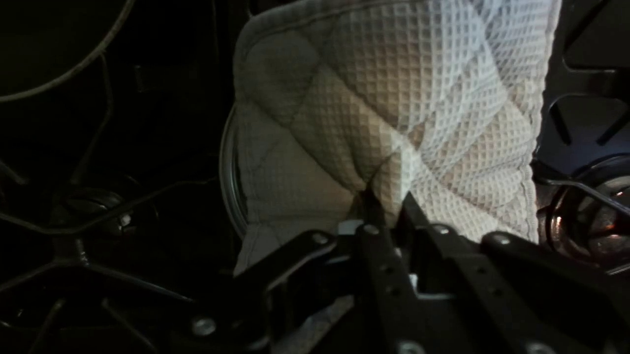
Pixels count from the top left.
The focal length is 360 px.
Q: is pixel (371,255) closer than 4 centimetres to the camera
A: No.
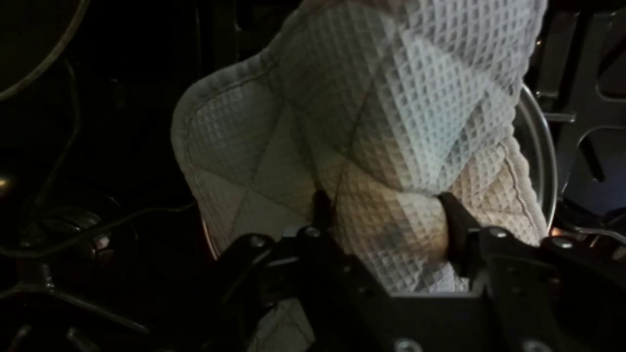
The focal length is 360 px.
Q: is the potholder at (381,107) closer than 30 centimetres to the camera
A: Yes.
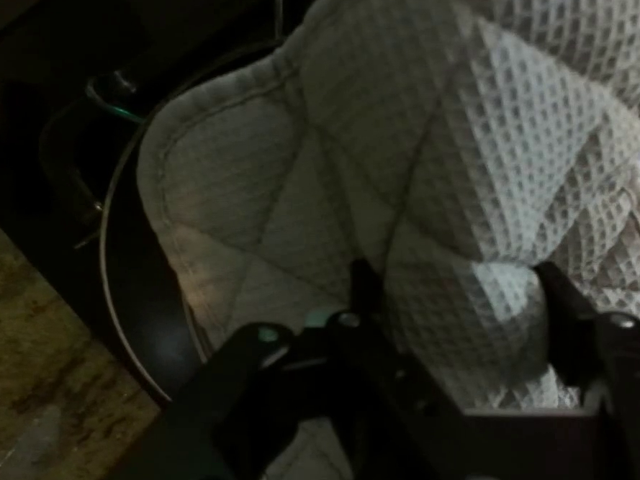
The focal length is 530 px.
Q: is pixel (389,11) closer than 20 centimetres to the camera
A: Yes.
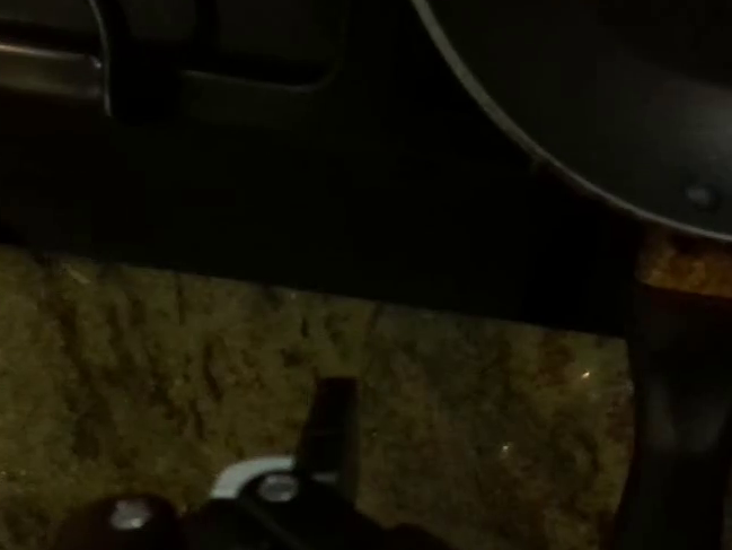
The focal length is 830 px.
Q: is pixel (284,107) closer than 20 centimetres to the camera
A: No.
